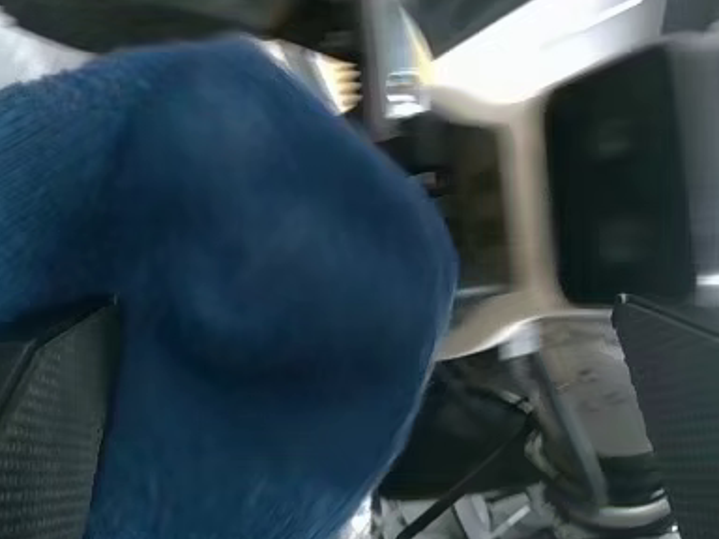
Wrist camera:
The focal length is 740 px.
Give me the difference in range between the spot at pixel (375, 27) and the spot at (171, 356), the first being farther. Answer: about 1.4 inches
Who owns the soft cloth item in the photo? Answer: Can't tell from the photo.
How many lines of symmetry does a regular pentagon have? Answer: A regular pentagon has five lines of symmetry.
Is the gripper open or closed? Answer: It's open.
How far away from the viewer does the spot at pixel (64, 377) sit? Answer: about 3.0 inches
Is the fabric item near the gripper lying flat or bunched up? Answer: It looks bunched up and rounded rather than flat.
